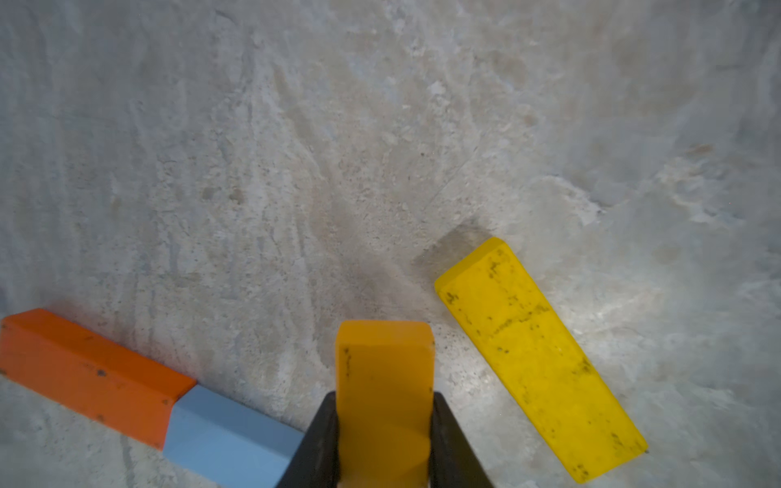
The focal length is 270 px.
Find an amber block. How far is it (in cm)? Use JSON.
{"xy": [385, 363], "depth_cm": 7.9}
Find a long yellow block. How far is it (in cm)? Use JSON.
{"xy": [537, 359], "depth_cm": 9.8}
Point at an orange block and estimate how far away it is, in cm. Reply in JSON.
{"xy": [84, 371], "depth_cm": 12.2}
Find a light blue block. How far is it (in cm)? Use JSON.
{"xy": [228, 439], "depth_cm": 12.0}
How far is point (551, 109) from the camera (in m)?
0.10
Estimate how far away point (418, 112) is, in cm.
10.3
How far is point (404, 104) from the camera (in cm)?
10.4
